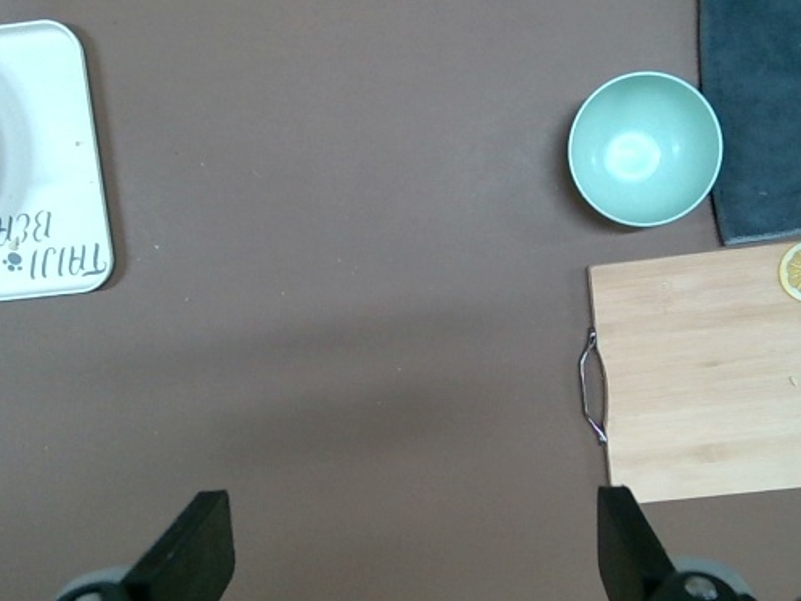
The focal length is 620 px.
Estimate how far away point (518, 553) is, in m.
0.622
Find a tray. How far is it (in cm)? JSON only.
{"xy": [37, 172], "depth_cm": 60.9}
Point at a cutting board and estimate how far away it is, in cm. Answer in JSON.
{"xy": [743, 383], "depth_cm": 59.4}
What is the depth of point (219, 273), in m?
0.613
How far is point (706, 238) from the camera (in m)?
0.595
